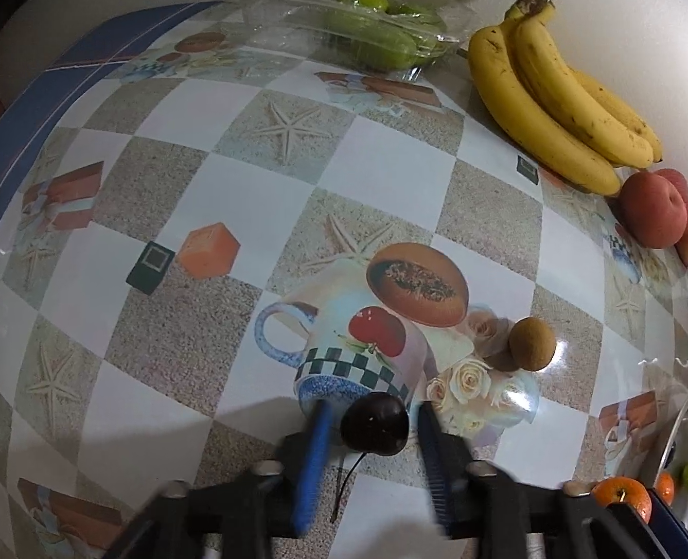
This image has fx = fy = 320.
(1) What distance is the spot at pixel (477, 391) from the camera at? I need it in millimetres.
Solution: ~136 millimetres.
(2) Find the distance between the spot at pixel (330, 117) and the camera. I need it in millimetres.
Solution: ~179 millimetres.
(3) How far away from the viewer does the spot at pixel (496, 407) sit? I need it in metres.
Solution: ~0.134 metres.
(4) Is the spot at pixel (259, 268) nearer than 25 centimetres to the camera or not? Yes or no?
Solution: Yes.
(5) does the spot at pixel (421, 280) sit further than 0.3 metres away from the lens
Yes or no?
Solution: No.
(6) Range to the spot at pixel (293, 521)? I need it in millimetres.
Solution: ~57 millimetres.
